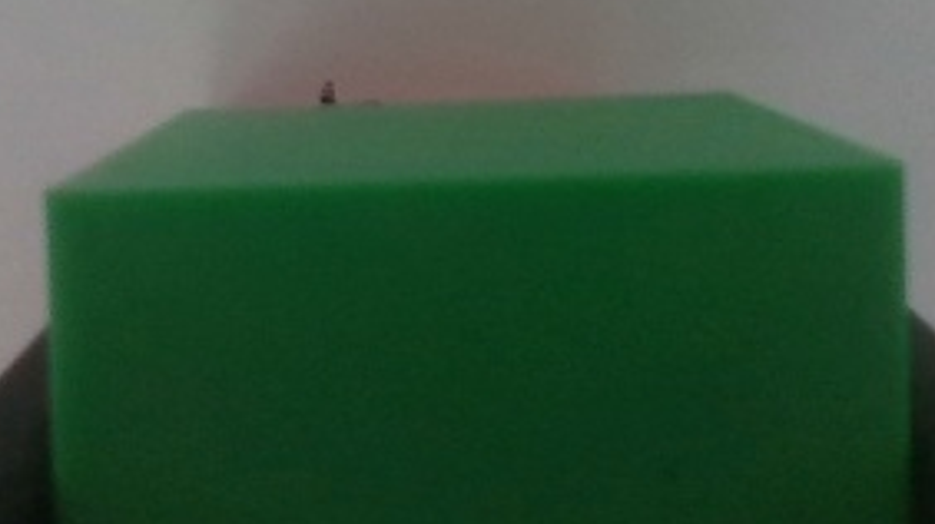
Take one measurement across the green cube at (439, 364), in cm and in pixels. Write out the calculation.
Physical size ~ 5.3 cm
Edges: (51, 364), (910, 364)
Size in pixels = 910 - 51 = 859 px
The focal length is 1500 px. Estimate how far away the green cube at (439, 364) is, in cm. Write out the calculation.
Depth = focal length * physical size / size in pixels = 1500 * 5.3 / 859 = 9.3 cm
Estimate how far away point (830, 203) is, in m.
0.089
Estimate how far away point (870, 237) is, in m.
0.091
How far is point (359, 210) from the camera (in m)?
0.087
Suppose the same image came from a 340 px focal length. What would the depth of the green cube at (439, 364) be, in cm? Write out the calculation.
Depth = focal length * physical size / size in pixels = 340 * 5.3 / 859 = 2.1 cm
